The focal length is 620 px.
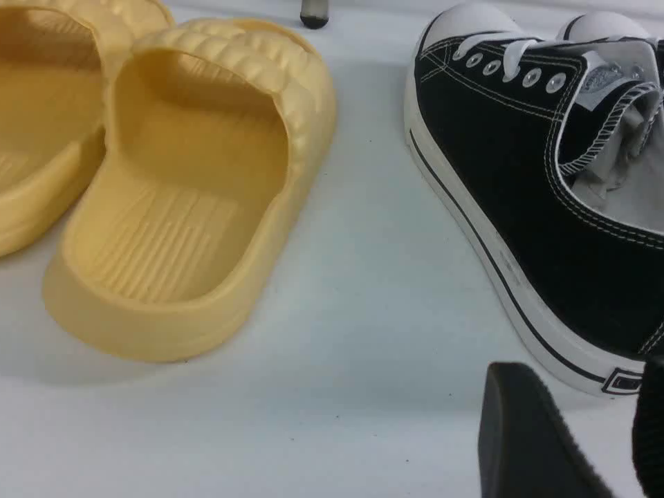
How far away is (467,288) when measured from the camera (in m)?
0.290

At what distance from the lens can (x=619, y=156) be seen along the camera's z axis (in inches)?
11.19

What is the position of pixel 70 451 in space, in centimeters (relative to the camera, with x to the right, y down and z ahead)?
(-8.9, 7.0, 21.7)

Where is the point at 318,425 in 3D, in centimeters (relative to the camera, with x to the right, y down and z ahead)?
(-0.5, 6.6, 23.2)

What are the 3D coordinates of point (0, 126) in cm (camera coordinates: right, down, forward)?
(-16.8, -6.2, 32.3)

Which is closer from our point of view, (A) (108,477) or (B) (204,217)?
(A) (108,477)

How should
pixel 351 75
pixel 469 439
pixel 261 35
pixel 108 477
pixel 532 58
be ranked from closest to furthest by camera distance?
pixel 108 477, pixel 469 439, pixel 532 58, pixel 261 35, pixel 351 75

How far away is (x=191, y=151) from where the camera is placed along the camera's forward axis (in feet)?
1.057

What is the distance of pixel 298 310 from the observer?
0.271m

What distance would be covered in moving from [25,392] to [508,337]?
0.632 feet

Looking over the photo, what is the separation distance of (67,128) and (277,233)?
0.436ft

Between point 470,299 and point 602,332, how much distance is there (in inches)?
2.50

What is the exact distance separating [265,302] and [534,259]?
0.115 metres

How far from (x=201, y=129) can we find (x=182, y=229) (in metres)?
0.080

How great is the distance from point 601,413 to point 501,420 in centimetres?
17.6

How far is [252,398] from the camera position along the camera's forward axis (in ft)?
0.780

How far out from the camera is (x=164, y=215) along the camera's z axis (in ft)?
0.939

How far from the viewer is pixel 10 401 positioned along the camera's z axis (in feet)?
0.750

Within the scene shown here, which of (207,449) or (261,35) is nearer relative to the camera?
(207,449)

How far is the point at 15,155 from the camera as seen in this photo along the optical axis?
30.7 cm

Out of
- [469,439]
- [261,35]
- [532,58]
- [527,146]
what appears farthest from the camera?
[261,35]

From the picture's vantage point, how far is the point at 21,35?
1.159ft
